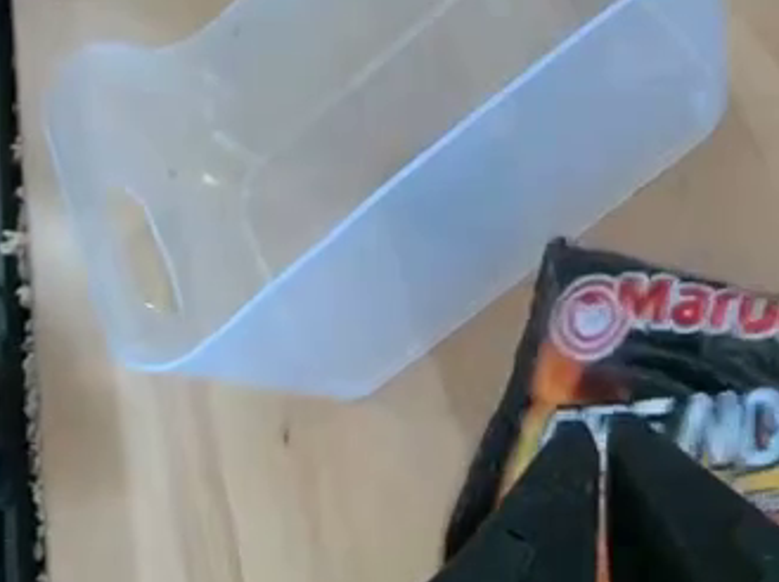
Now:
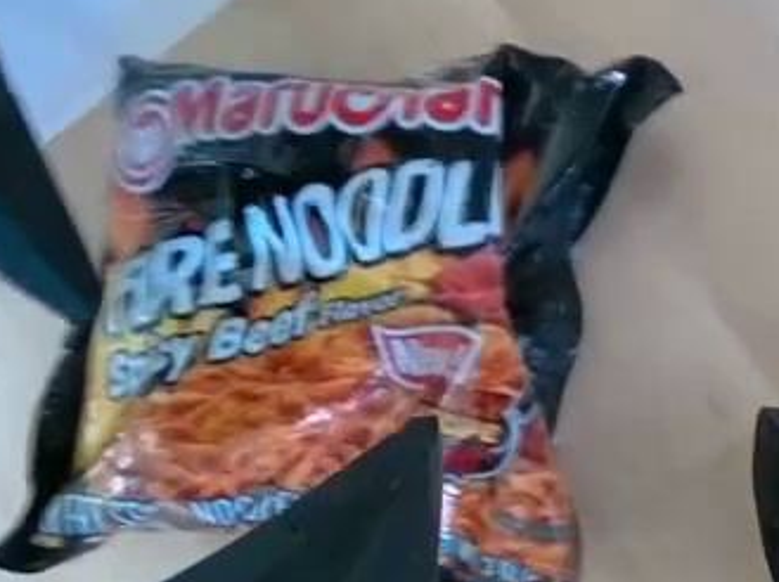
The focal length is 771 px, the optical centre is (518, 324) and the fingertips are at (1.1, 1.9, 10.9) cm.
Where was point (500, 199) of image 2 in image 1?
out of view
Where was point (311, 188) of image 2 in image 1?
[762, 389]
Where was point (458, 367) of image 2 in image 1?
out of view
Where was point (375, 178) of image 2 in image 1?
out of view
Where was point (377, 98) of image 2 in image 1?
out of view
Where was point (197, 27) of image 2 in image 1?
[609, 213]
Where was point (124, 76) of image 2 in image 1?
[559, 253]
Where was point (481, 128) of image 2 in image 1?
out of view
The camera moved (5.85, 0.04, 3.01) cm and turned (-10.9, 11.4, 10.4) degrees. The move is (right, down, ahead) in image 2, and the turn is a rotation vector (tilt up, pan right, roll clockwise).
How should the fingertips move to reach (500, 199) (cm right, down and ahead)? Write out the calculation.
Same point in image 1: out of view, so can't triangulate
Depth ≈ 14.4 cm
Right of the camera = (x - centre x) · depth / focal length = (500 - 518) · 14.4 / 771 = -0.3 cm
Down from the camera = (y - centre y) · depth / focal length = (199 - 324) · 14.4 / 771 = -2.3 cm
Offset = (right, down, depth) - fingertips = (-0.3, -2.3, 14.4) - (1.1, 1.9, 10.9) = (-1.4, -4.2, 3.5) cm
Would the fingertips close on that exact spot? no
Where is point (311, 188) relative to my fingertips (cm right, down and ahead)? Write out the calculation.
Same point in image 1: (762, 389)
Lens distortion: small
Corrected for the turn = (762, 389) rotated by (10.9, -11.4, -10.4) degrees = (597, 212)
Shift in x = 597 - 311 = 286 px
Pixels from centre = 597 - 518 = 79 px
Depth = (focal length · move right - pixels from centre · move ahead) / shift = (771 · 5.85 - 79 · 3.01) / 286 = (4510.35 - 237.79) / 286 = 4272.56 / 286 = 14.9 cm
Right of the camera = (x - centre x) · depth / focal length = (311 - 518) · 14.9 / 771 = -4.0 cm
Down from the camera = (y - centre y) · depth / focal length = (188 - 324) · 14.9 / 771 = -2.6 cm
Offset = (right, down, depth) - fingertips = (-4.0, -2.6, 14.9) - (1.1, 1.9, 10.9) = (-5.1, -4.5, 4.0) cm
Would the fingertips close on that exact spot? no
